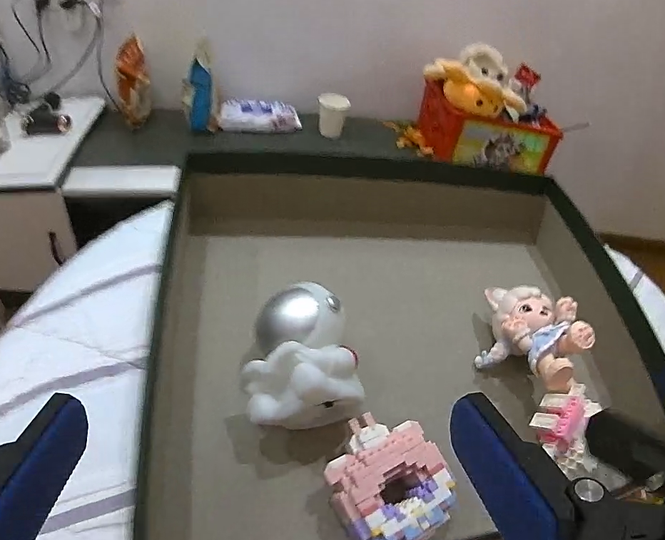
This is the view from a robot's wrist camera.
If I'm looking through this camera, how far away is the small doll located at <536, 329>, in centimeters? 22.5 cm.
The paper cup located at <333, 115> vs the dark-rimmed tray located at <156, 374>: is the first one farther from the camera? Yes.
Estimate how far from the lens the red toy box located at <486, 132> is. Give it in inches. 37.0 in.
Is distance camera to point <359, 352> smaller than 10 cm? No.
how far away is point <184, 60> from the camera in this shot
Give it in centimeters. 95.7 cm.
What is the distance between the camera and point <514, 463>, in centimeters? 8.1 cm.
